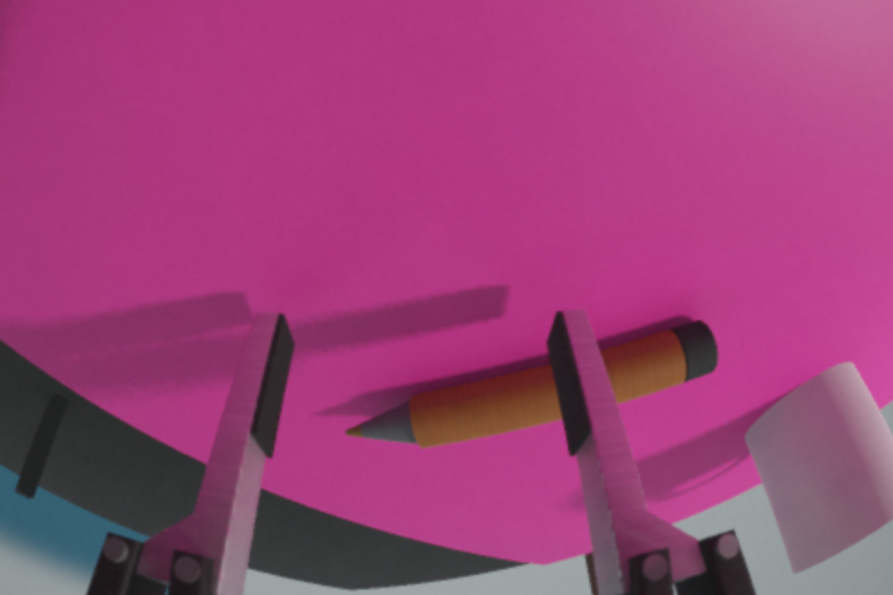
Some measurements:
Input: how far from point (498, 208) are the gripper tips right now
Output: 0.033 m
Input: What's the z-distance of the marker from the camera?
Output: 0.123 m
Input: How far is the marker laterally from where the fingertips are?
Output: right 0.034 m
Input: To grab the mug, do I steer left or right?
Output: right
